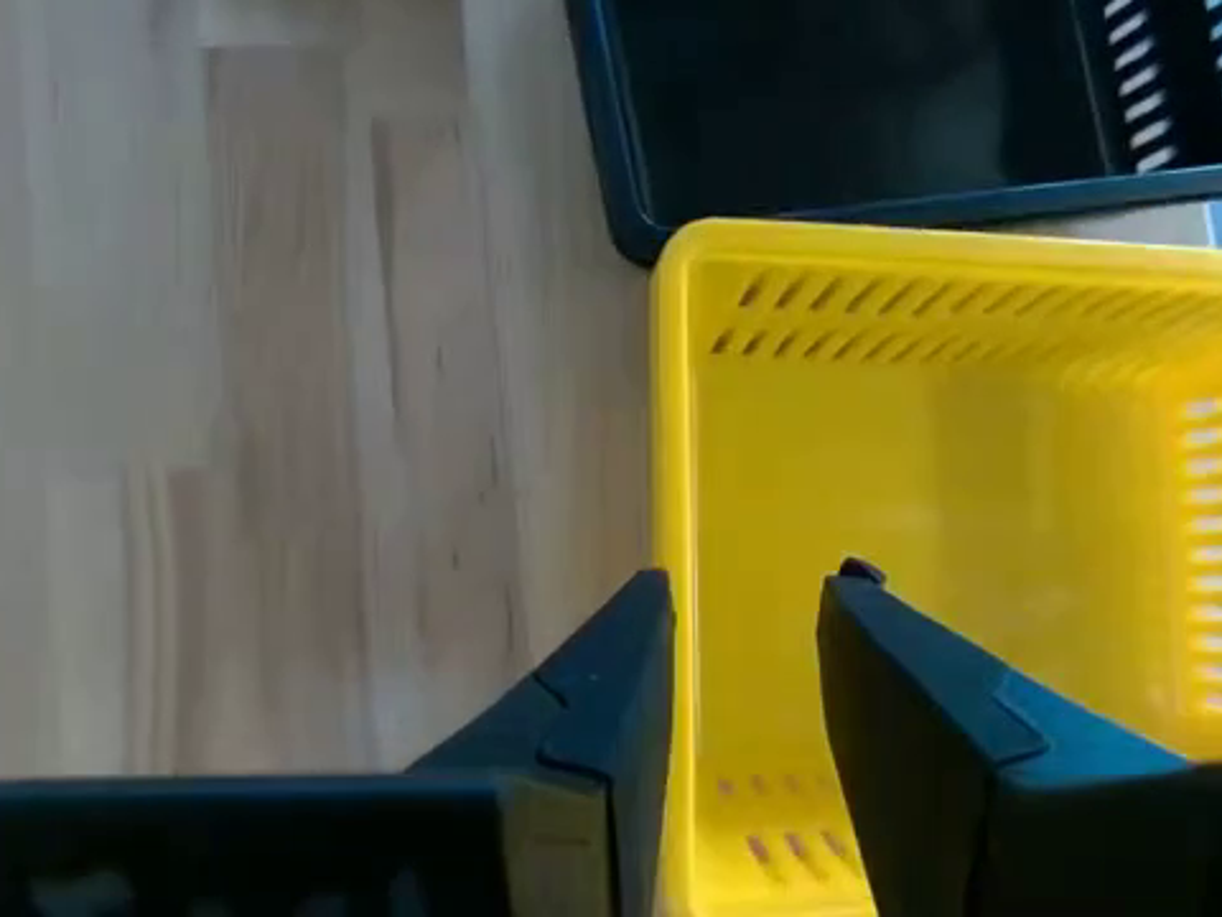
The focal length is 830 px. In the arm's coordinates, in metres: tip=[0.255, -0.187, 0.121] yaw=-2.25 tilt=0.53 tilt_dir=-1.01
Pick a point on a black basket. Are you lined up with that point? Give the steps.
Black basket: at (915, 113)
Where the gripper would land: (619, 587)
Gap right in the image ≈ 0.094 m
Gap up in the image ≈ 0.154 m
Image right, in the arm's axes = (cos(yaw), sin(yaw)) = (cos(-2.25), sin(-2.25)) = (-0.628, -0.778)
Image up, in the arm's axes = (-sin(yaw), cos(yaw)) = (0.778, -0.628)
Move = gap right × image right + gap up × image up = 0.094 × (-0.628, -0.778) + 0.154 × (0.778, -0.628) = (0.061, -0.170) m
New position = tip + move = (0.255, -0.187) + (0.061, -0.170) = (0.316, -0.357) m
Distance to move = √(0.061² + (-0.170)²) = 0.181 m
Lined up (within 0.02 m)? 0.181 ≥ 0.02, so no
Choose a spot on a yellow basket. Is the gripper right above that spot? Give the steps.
Yellow basket: at (1118, 434)
Where the gripper would land: (619, 587)
Gap right in the image ≈ 0.166 m
Gap up in the image ≈ 0.051 m
Image right, in the arm's axes = (cos(yaw), sin(yaw)) = (cos(-2.25), sin(-2.25)) = (-0.628, -0.778)
Image up, in the arm's axes = (-sin(yaw), cos(yaw)) = (0.778, -0.628)
Move = gap right × image right + gap up × image up = 0.166 × (-0.628, -0.778) + 0.051 × (0.778, -0.628) = (-0.065, -0.161) m
New position = tip + move = (0.255, -0.187) + (-0.065, -0.161) = (0.190, -0.348) m
Distance to move = √((-0.065)² + (-0.161)²) = 0.174 m
Lined up (within 0.02 m)? 0.174 ≥ 0.02, so no
